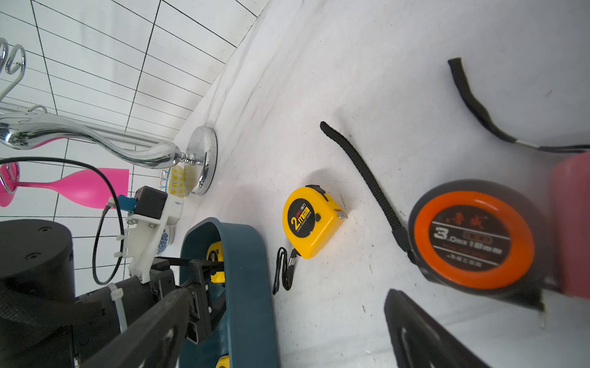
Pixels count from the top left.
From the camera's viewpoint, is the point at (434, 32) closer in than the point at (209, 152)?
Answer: Yes
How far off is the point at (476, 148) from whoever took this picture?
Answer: Approx. 13 cm
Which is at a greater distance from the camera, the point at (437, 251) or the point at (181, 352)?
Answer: The point at (181, 352)
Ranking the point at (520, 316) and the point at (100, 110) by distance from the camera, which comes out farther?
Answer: The point at (100, 110)
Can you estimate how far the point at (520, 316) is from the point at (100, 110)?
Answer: Approx. 89 cm
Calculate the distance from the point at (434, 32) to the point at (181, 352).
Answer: Approx. 45 cm
